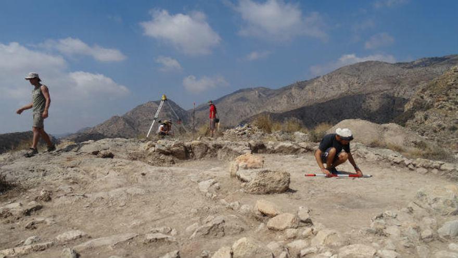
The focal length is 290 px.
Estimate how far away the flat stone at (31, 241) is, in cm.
318.9
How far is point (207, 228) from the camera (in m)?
3.20
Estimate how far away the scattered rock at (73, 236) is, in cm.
328.5
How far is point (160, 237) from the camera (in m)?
3.09
